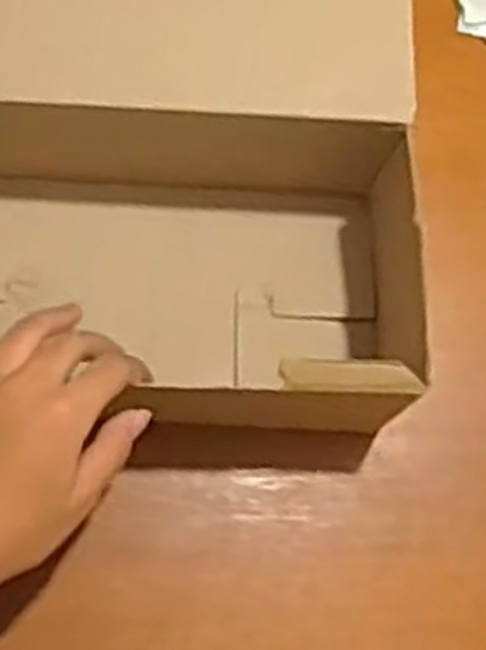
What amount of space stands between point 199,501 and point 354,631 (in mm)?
100

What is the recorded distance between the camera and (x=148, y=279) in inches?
24.47

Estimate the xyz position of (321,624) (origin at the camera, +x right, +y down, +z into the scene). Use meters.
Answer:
(0.038, 0.149, 0.578)

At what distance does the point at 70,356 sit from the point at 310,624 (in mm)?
191

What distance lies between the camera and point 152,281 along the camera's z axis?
0.621 meters

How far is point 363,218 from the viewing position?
0.638 m

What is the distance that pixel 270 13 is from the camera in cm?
57.5

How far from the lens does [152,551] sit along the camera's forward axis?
22.58 inches

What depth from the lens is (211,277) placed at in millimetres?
621

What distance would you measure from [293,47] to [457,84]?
0.156m

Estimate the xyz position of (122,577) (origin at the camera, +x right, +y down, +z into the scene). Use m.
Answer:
(-0.062, 0.127, 0.571)

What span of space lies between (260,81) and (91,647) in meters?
0.302

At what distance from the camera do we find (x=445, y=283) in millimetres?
659

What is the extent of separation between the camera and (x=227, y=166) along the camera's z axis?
0.644 m

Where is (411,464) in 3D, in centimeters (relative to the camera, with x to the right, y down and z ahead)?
(9.1, 7.4, 61.9)

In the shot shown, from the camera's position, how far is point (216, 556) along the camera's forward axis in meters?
0.576

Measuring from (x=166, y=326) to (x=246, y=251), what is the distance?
62 mm

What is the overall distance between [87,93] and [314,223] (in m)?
0.154
